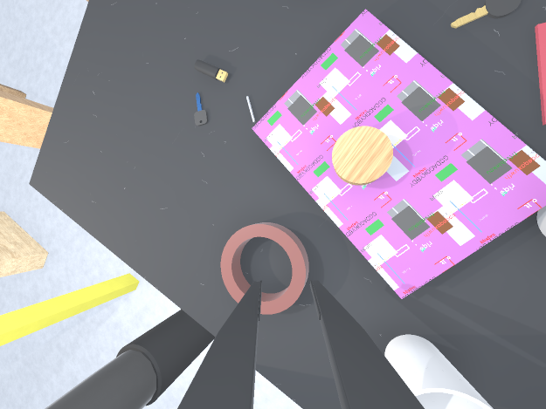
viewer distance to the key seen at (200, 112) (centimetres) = 30.9
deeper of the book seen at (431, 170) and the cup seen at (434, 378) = book
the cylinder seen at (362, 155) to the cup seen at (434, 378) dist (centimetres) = 18.3
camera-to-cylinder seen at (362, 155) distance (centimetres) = 20.4
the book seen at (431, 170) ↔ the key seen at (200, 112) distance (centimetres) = 28.5
